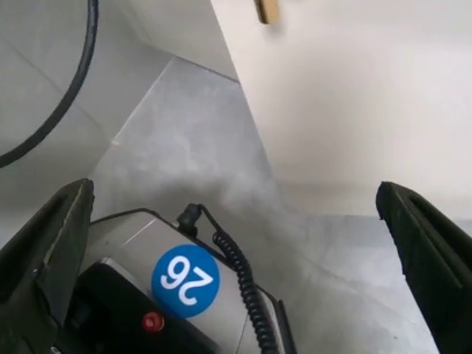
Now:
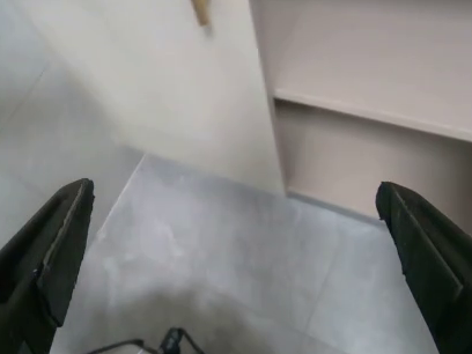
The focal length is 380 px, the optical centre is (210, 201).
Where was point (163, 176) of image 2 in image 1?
[188, 86]
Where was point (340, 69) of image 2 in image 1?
out of view
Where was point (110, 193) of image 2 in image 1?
[129, 101]
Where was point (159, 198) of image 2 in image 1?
[180, 109]
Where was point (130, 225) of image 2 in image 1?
[147, 134]
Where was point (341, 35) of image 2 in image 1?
out of view
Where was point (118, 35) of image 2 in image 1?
out of view
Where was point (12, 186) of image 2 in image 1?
[18, 63]
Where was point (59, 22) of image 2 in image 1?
out of view
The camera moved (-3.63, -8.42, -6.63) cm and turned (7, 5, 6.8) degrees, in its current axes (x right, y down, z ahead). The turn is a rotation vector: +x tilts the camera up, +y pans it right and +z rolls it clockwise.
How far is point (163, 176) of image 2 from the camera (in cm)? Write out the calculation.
Match in image 1: (188, 86)
Lens distortion: small
Corrected for the turn = (188, 86) rotated by (-7, -5, -6.8) degrees = (145, 139)
Parallax in y = 139 - 176 = -37 px
Pixels from centre = 139 - 201 = -62 px
Depth = (focal length × move down - pixels from centre × move ahead) / parallax = (380 × (-8.42) - (-62) × (-6.63)) / (-37) = (-3199.6 - 411.06) / (-37) = -3610.66 / (-37) = 97.6 cm
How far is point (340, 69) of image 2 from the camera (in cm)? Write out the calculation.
Match in image 1: out of view, so can't triangulate
Depth by eye ≈ 52.4 cm
